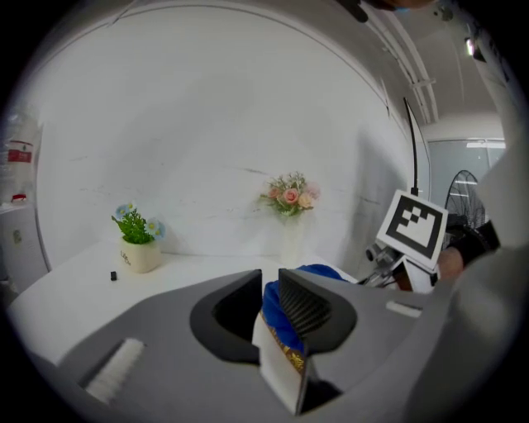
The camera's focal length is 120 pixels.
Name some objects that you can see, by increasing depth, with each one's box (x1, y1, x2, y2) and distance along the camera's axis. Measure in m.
- potted plant: [260, 172, 321, 267], 0.316 m
- pink flower bouquet: [260, 172, 320, 216], 0.316 m
- white vase: [280, 215, 305, 269], 0.404 m

